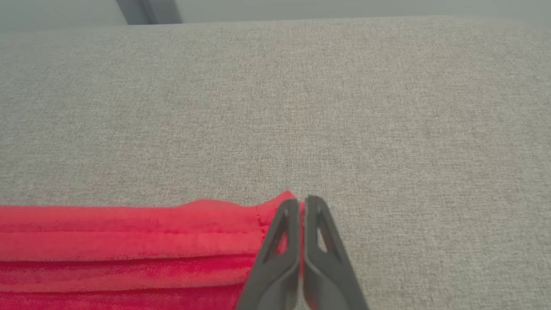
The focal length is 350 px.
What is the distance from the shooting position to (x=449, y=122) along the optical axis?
0.734 feet

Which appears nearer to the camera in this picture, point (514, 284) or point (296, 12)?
point (514, 284)

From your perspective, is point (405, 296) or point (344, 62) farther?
point (344, 62)

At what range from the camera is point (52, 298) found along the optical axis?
0.166 metres

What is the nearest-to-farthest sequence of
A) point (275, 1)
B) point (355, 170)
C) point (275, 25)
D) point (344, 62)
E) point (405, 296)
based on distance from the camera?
point (405, 296) < point (355, 170) < point (344, 62) < point (275, 25) < point (275, 1)

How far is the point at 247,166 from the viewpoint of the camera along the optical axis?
211 millimetres

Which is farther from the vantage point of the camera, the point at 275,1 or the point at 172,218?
the point at 275,1

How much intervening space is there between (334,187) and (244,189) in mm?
52

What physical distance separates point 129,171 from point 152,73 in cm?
9.4

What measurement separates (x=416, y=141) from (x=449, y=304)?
0.098m

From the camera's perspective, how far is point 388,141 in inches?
8.54

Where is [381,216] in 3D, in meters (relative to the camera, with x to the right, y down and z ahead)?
(0.058, 0.034, 0.187)

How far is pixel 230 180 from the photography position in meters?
0.206

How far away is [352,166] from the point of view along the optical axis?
0.207 meters

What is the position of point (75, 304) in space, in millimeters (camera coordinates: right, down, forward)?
(-94, 70, 163)

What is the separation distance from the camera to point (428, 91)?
24.1 centimetres

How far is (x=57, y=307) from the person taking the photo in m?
0.163

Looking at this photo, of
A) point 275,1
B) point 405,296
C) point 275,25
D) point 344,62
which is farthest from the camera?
point 275,1

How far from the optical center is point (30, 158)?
0.227 meters

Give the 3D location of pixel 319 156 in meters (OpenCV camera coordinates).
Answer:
(0.027, 0.001, 0.213)

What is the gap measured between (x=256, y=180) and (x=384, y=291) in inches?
3.63

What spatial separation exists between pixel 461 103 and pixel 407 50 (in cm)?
6.5

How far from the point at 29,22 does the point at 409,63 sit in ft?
2.284
